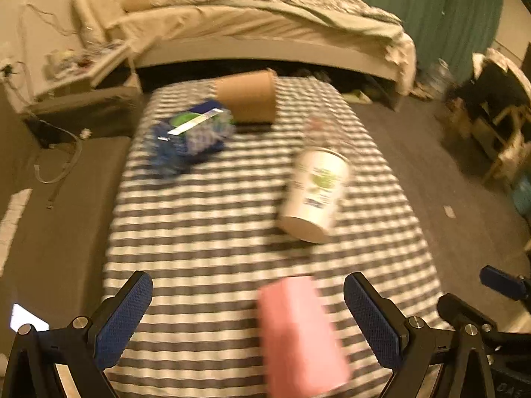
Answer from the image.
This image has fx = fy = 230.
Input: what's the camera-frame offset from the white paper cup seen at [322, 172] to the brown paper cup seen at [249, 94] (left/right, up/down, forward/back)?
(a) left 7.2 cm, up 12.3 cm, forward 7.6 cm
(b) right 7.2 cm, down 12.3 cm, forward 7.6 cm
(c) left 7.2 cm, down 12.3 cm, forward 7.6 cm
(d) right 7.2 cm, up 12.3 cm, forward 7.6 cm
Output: a
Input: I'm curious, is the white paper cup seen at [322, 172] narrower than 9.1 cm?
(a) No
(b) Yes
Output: b
